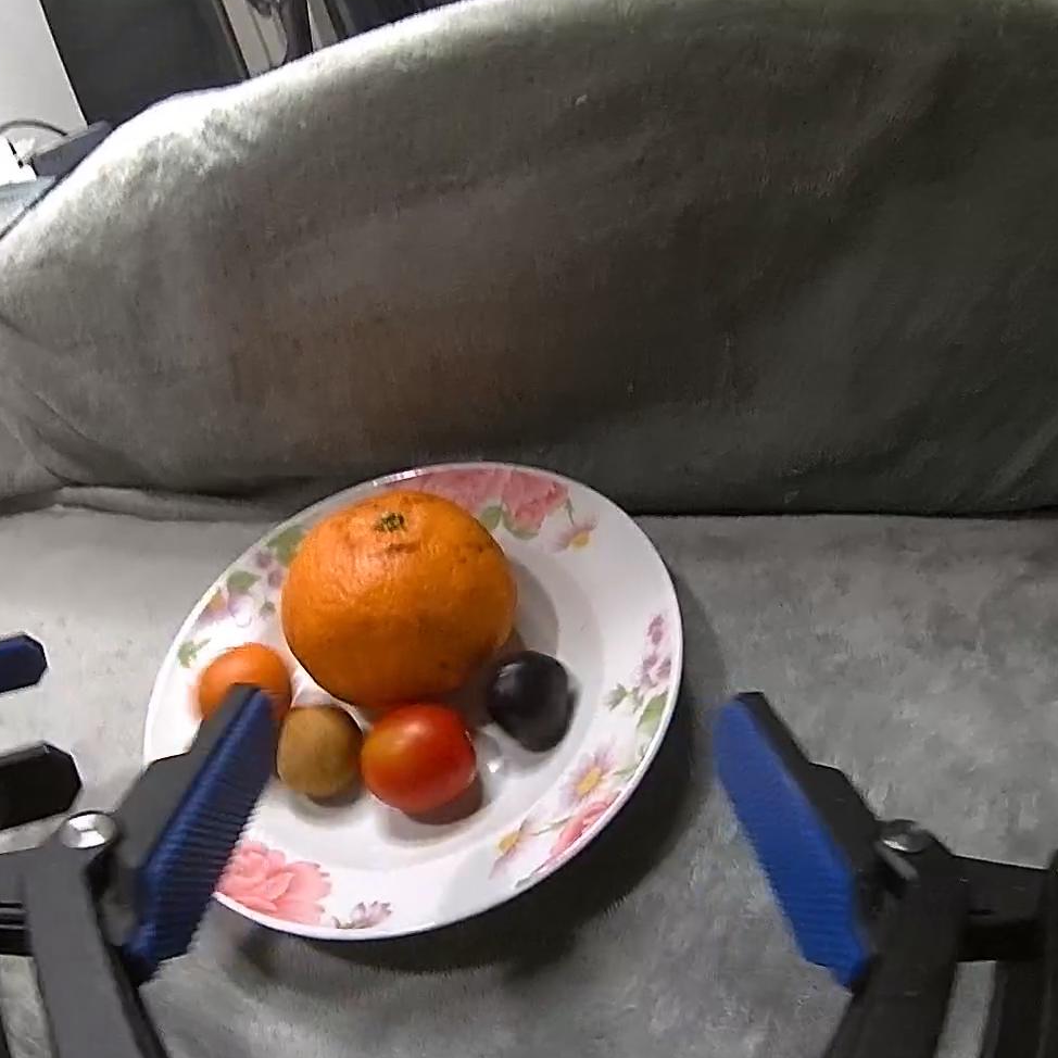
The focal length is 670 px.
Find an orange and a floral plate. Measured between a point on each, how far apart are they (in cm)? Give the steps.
Orange: pixel (399, 595), depth ≈ 18.4 cm
Floral plate: pixel (351, 870), depth ≈ 16.3 cm
Gap across the image ≈ 7.6 cm
Depth gap = 18.4 − 16.3 = 2.1 cm
Straight-line distance = √(gap across the image² + depth gap²) = √(7.6² + 2.1²) = 7.9 cm
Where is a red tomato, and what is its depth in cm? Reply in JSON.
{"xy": [417, 757], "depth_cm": 17.3}
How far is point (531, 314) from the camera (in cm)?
21.2
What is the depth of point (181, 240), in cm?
22.0
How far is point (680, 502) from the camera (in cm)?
24.7
